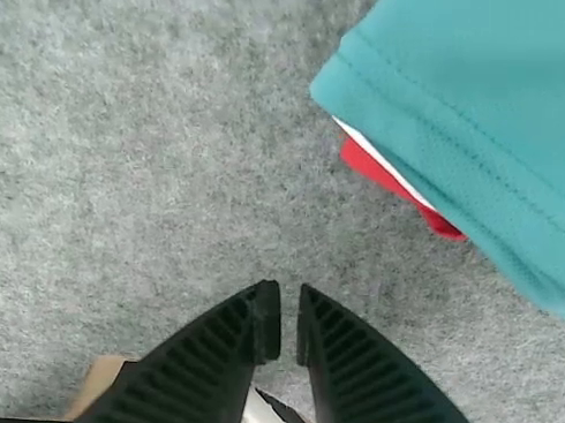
Query: Using depth, how far is point (349, 172) from the folded teal shirt seen at (512, 108) (centimetres)?
Result: 8.5cm.
Query: whether point (85, 22) is farther from the viewer than the folded teal shirt seen at (512, 108)
Result: Yes.
Query: Could you estimate how far point (5, 233) is from the camera (centimetres)?
Result: 23.3cm.
